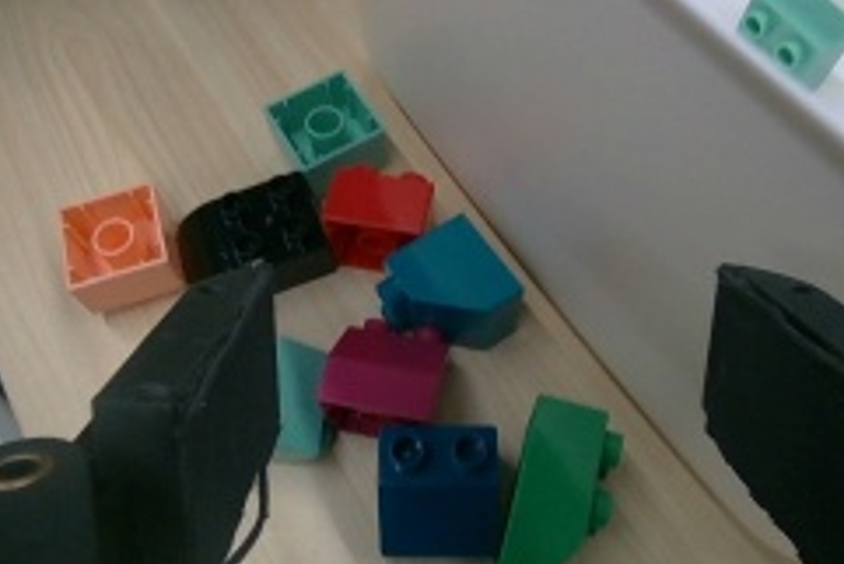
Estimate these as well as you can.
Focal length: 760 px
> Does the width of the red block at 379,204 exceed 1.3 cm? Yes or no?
Yes
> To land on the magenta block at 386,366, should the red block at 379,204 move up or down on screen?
Down
